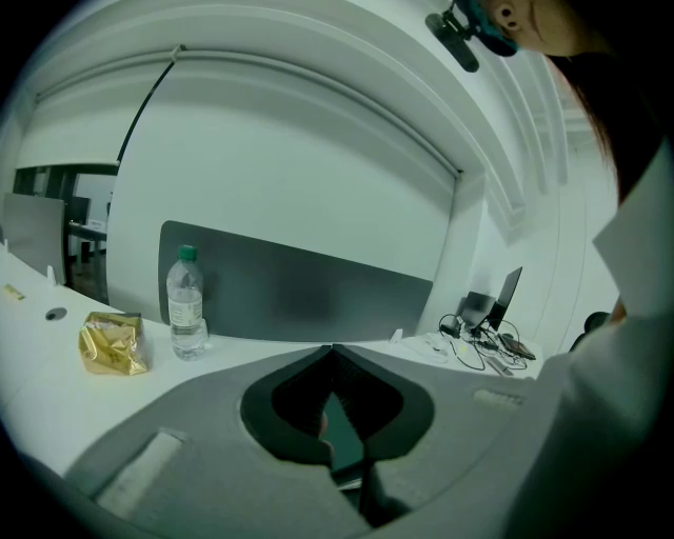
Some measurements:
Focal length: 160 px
how far apart the green cap seen at (187, 254) and the spot at (459, 358)
(a) 47 centimeters
(b) 89 centimeters
b
i need the depth for the spot at (301, 228)
(a) 259 centimeters
(b) 29 centimeters
(c) 61 centimeters
(d) 125 centimeters
c
Let me know the depth of the green cap seen at (187, 254).
(a) 57 centimeters
(b) 12 centimeters
(c) 34 centimeters
(d) 21 centimeters
d
From where this photo was taken, how far away is the spot at (310, 296)?
(a) 64 centimeters
(b) 38 centimeters
b
Can you tell me which is farther away, the spot at (428, 323) or the spot at (221, 142)?
(a) the spot at (428, 323)
(b) the spot at (221, 142)
a
Given the spot at (459, 358) and the spot at (216, 282), return the one closer to the camera.
(a) the spot at (459, 358)
(b) the spot at (216, 282)
b
Tell me the distance between the spot at (428, 323) and the spot at (216, 282).
(a) 784 centimeters
(b) 220 centimeters
(c) 416 centimeters
(d) 117 centimeters
d
Tell me if the spot at (417, 355) is beyond 20 centimeters from the camera.
(a) No
(b) Yes
b
